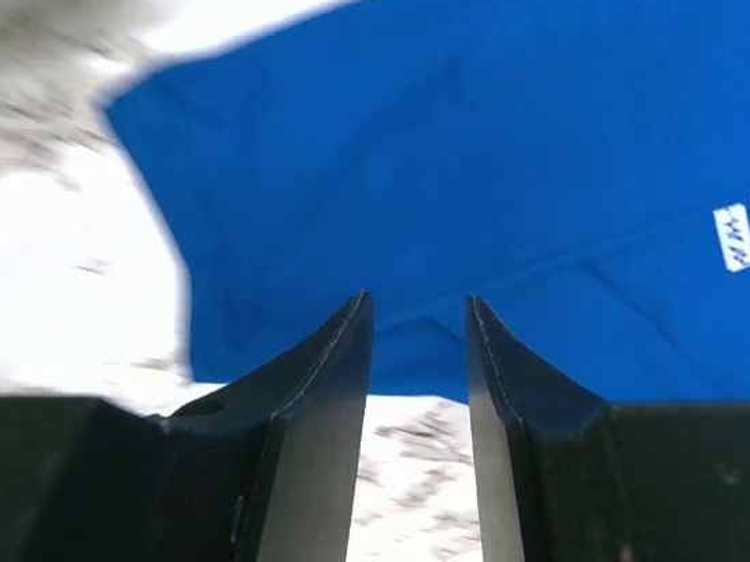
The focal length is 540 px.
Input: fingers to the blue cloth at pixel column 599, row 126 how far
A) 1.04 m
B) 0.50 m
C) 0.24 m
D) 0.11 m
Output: D)
